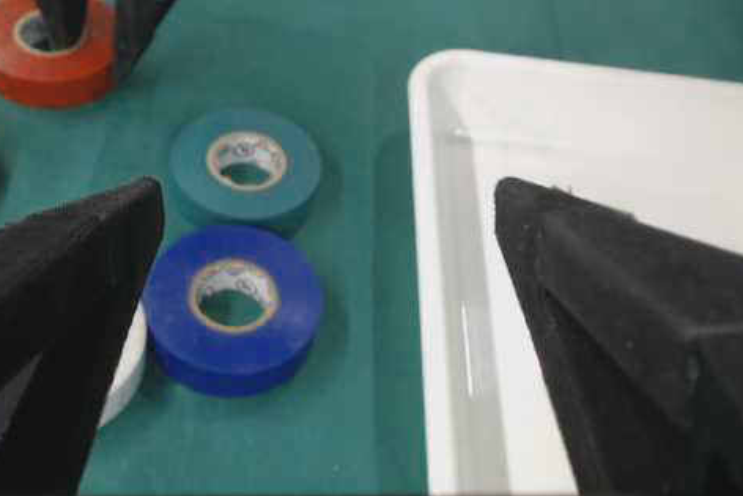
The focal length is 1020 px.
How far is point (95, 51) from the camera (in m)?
0.500
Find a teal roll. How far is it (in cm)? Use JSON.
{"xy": [247, 166], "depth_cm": 48.7}
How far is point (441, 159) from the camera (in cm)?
49.8
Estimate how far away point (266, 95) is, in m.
0.527
